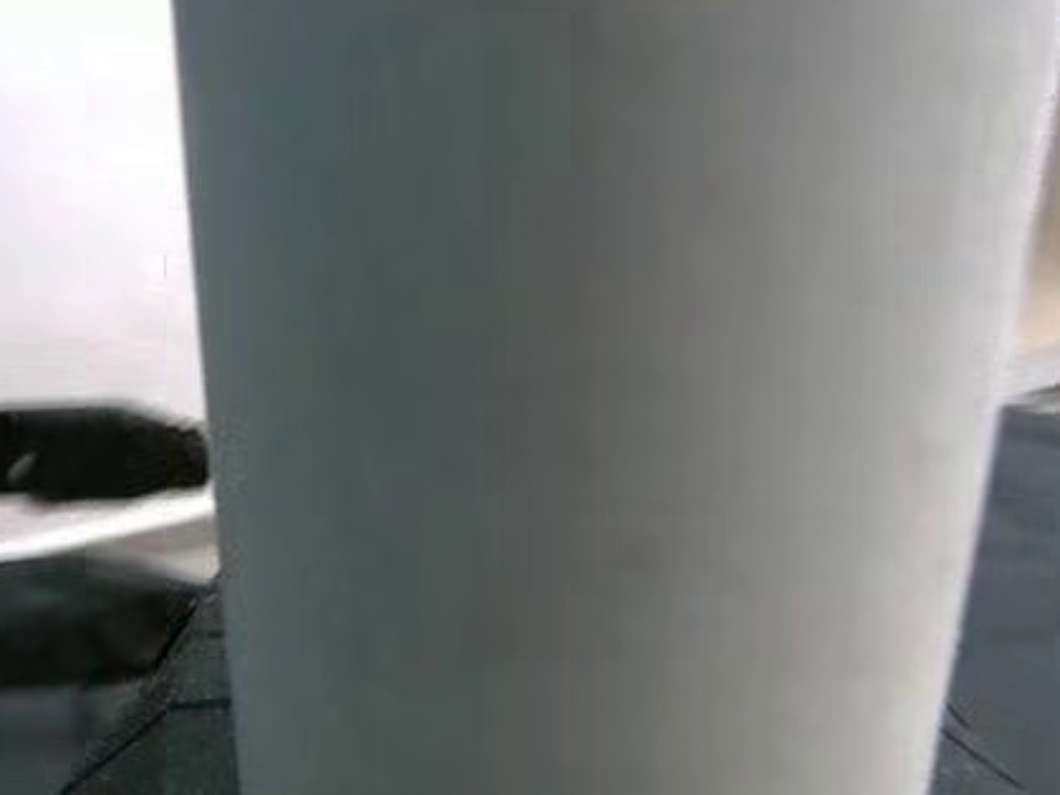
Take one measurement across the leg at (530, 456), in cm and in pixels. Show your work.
Actual span ≈ 4.1 cm
Endpoints: (215, 456), (990, 456)
Apparent span = 990 − 215 = 775 px
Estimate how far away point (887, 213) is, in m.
0.046
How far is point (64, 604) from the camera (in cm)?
21.4
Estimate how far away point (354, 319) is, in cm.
4.8
